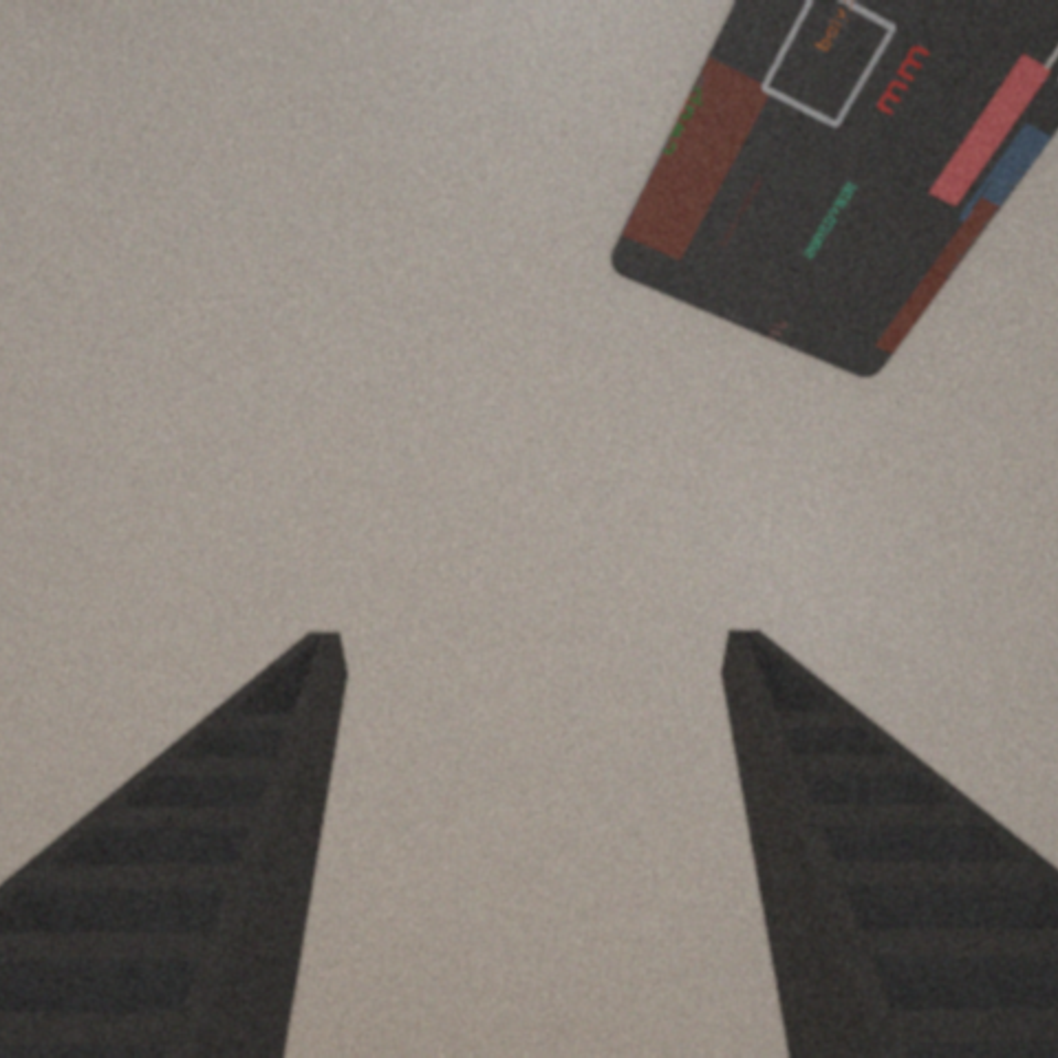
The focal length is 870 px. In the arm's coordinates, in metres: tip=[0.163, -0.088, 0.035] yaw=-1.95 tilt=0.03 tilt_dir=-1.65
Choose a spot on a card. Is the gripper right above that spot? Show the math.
Card: pixel (856, 159)
Going straight down, the gripper lands at: (521, 390)
Error right in the picture ~ 0.051 m
Error up in the picture ~ 0.039 m
Picture right, in the arm's axes = (cos(yaw), sin(yaw)) = (cos(-1.95), sin(-1.95)) = (-0.370, -0.929)
Picture up, in the arm's axes = (-sin(yaw), cos(yaw)) = (0.929, -0.370)
Move = error right * picture right + error up * picture up = 0.051 * (-0.370, -0.929) + 0.039 * (0.929, -0.370) = (0.017, -0.062) m
New position = tip + move = (0.163, -0.088) + (0.017, -0.062) = (0.180, -0.150) m
Length of the move = sqrt(0.017**2 + (-0.062)**2) = 0.064 m
Lined up (within 0.02 m)? 0.064 >= 0.02, so no
